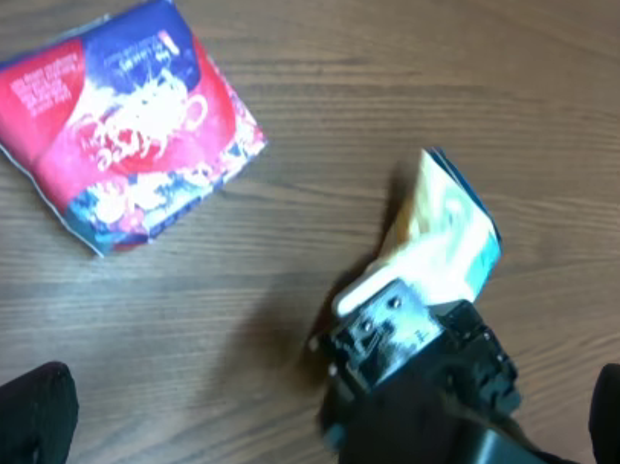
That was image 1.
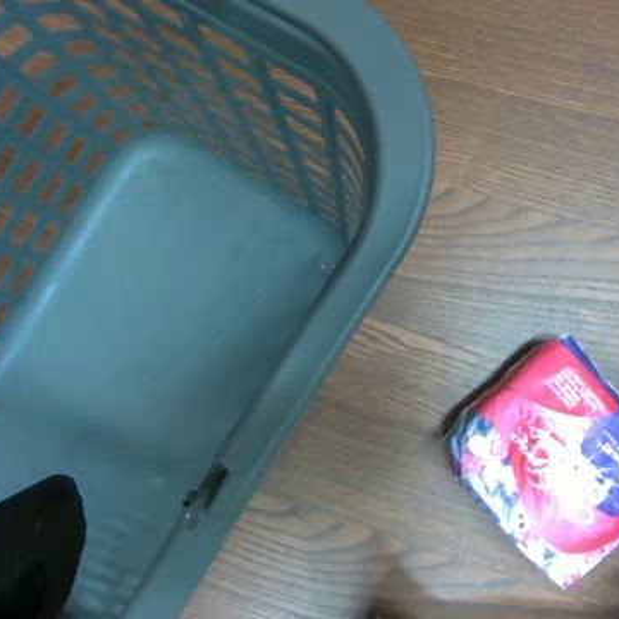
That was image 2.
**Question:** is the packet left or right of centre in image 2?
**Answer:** right

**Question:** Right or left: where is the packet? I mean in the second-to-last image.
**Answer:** left

